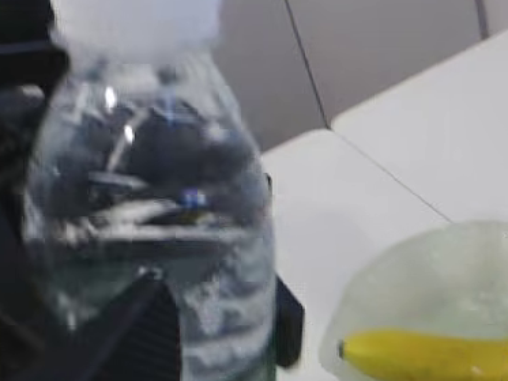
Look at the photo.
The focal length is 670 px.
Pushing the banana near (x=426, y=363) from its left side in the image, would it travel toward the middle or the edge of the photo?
the edge
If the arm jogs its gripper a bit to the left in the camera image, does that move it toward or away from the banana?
away from
